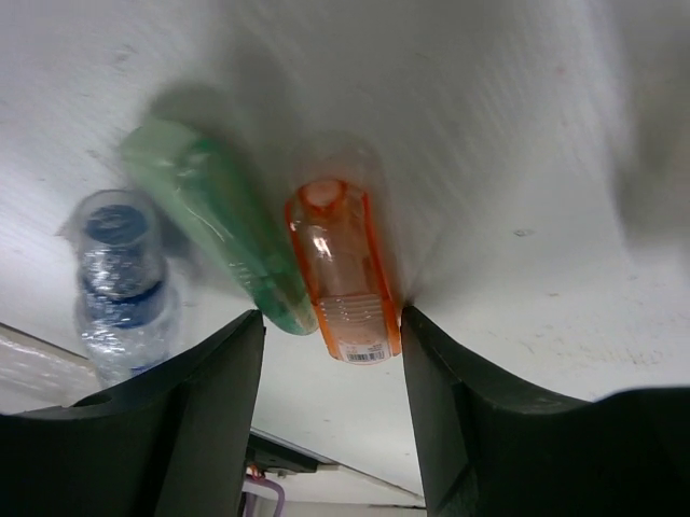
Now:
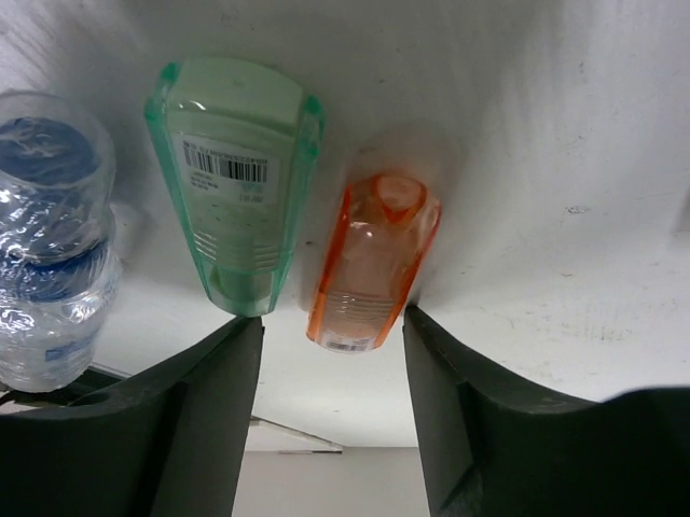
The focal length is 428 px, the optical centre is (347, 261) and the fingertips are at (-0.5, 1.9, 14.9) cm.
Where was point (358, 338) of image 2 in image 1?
[370, 344]
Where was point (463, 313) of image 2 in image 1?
[475, 338]
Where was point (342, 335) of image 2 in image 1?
[353, 344]
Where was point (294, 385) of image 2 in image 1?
[356, 421]
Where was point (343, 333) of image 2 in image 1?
[353, 341]
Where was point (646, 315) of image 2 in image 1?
[663, 332]
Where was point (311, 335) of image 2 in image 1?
[332, 353]
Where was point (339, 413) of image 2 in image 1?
[410, 456]
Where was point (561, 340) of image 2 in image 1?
[591, 366]
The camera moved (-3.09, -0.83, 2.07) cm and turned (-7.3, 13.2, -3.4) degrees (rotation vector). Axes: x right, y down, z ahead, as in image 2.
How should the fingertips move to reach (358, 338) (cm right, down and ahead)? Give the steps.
In image 1: (370, 344)
Lens distortion: small
Corrected for the turn = (370, 344) rotated by (7.3, -13.2, 3.4) degrees = (268, 287)
Shift in x = 268 - 358 = -90 px
Pixels from centre = 268 - 347 = -79 px
Depth = (focal length * move right - pixels from centre * move ahead) / shift = (428 * (-3.09) - (-79) * 2.07) / (-90) = (-1322.52 - (-163.53)) / (-90) = -1158.99 / (-90) = 12.9 cm
Right of the camera = (x - centre x) * depth / focal length = (358 - 347) * 12.9 / 428 = 0.3 cm
Down from the camera = (y - centre y) * depth / focal length = (338 - 261) * 12.9 / 428 = 2.3 cm
Offset = (right, down, depth) - fingertips = (0.3, 2.3, 12.9) - (-0.5, 1.9, 14.9) = (0.8, 0.4, -2.0) cm
Between the fingers? maybe
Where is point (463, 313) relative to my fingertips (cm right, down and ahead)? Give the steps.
In image 1: (475, 338)
Lens distortion: small
Corrected for the turn = (475, 338) rotated by (7.3, -13.2, 3.4) degrees = (369, 285)
Shift in x = 369 - 463 = -94 px
Pixels from centre = 369 - 347 = 22 px
Depth = (focal length * move right - pixels from centre * move ahead) / shift = (428 * (-3.09) - 22 * 2.07) / (-94) = (-1322.52 - 45.54) / (-94) = -1368.06 / (-94) = 14.6 cm
Right of the camera = (x - centre x) * depth / focal length = (463 - 347) * 14.6 / 428 = 4.0 cm
Down from the camera = (y - centre y) * depth / focal length = (313 - 261) * 14.6 / 428 = 1.8 cm
Offset = (right, down, depth) - fingertips = (4.0, 1.8, 14.6) - (-0.5, 1.9, 14.9) = (4.5, -0.1, -0.3) cm
Between the fingers? maybe
